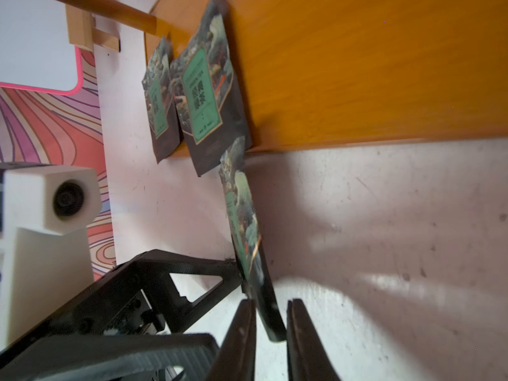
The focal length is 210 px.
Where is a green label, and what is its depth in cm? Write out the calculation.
Location: (206, 118)
Opposite edges: (193, 57), (208, 134)
Apparent size = √((208 − 193)² + (134 − 57)²) = 78 px
Real size ≈ 5.0 cm
Distance from the camera = focal length × real size / apparent size = 210 × 5.0 / 78 = 13.5 cm
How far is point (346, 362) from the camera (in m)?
0.104
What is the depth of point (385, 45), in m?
0.071
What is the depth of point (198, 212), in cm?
20.0
